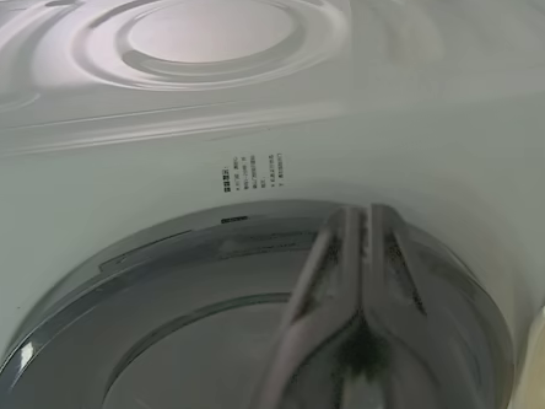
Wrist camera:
**Give me the depth of the spot at pixel 387,149.**
0.468 m

**i need the depth for the spot at pixel 506,204**
0.514 m

**Is the spot at pixel 36,211 nearer the camera than the spot at pixel 278,35, or is it the reverse?**
The spot at pixel 36,211

**Compute the norm of the vector from the spot at pixel 278,35 to the spot at pixel 387,149.**
0.173 m

**What distance is the spot at pixel 204,92 from the camera at?**
0.467 m

**Quick check: how far is the spot at pixel 36,211 from the spot at pixel 506,204?**
0.378 m

**Compute the depth of the spot at pixel 122,111 in camera coordinates.**
0.459 m

**What distance separates the spot at pixel 30,215 from the camera?**
0.467 m

